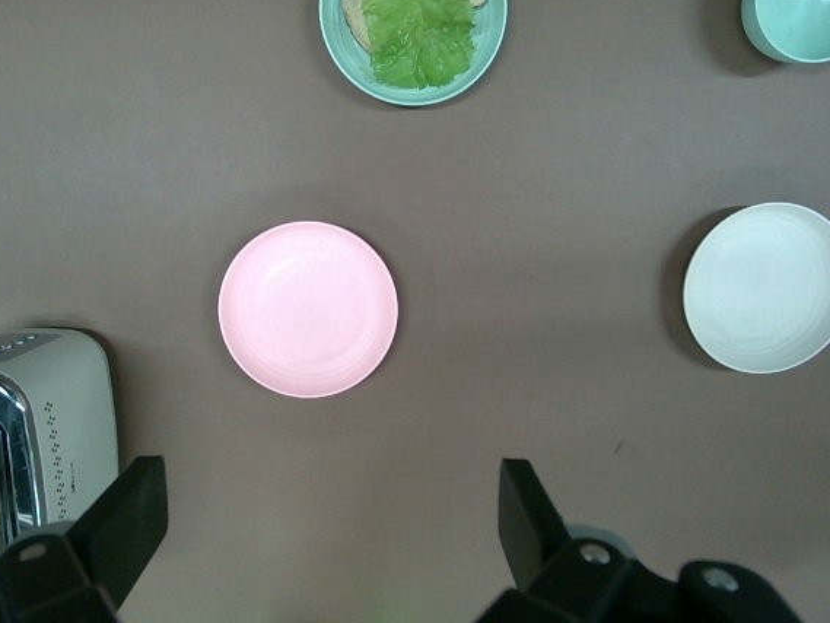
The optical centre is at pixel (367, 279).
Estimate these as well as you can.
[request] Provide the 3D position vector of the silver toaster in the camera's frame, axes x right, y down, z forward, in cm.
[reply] (-30.1, 10.2, 48.7)
